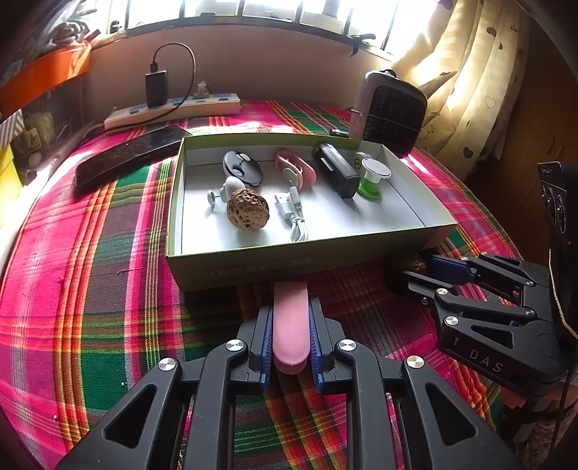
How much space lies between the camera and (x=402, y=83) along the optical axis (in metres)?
0.227

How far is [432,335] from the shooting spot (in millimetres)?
132

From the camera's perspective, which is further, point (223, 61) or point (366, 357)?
point (223, 61)

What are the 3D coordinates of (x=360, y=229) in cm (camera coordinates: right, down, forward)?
(6.2, -1.5, 18.9)

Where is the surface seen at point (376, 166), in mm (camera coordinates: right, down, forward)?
(90, -83, 209)

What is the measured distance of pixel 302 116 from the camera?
0.384 meters

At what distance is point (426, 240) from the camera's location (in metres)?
0.173

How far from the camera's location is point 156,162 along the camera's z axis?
0.207m

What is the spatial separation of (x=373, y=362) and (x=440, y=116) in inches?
33.64

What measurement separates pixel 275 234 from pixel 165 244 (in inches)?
3.22

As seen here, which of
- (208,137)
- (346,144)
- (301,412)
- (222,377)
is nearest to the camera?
(222,377)

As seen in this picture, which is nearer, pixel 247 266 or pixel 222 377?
pixel 222 377

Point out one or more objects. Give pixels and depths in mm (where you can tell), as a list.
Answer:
- open cardboard box (289, 263): 128 mm
- pink clip (289, 325): 100 mm
- green-and-white stand (372, 178): 209 mm
- plaid cloth (108, 289): 111 mm
- white cable (294, 216)
- black phone (126, 155): 193 mm

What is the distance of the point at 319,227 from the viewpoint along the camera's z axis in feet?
0.585

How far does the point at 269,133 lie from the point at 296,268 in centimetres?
14.6

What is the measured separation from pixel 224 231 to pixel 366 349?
12.3 cm

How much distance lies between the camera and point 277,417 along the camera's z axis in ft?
0.293

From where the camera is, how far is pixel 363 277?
0.156 metres
